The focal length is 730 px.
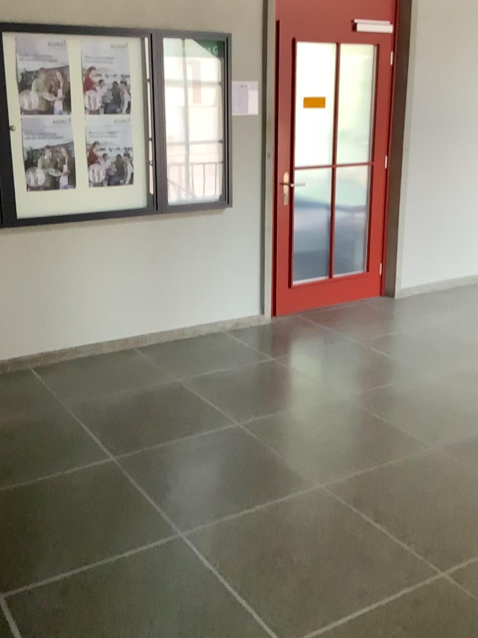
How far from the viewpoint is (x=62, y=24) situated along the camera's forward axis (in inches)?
162

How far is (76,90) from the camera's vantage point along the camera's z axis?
427 centimetres

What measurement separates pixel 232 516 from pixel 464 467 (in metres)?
1.09

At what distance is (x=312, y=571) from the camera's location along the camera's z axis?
8.56 feet

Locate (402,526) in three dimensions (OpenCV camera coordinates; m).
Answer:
(0.63, 0.79, 2.87)

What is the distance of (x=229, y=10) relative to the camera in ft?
15.3

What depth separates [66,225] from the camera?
4458 mm

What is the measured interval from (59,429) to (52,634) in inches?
56.5

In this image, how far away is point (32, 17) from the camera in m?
4.02

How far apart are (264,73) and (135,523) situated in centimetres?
322

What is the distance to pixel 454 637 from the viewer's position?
232 cm

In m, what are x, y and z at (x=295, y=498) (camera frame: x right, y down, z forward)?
(0.23, 0.73, 3.05)

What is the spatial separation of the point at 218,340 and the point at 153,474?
1.82 metres

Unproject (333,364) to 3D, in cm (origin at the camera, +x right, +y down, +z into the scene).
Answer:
(58, 27, 451)

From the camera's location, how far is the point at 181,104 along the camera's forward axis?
4627 mm

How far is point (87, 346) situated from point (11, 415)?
0.99 m

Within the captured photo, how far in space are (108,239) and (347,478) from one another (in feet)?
7.44

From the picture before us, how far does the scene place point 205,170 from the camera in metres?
4.87
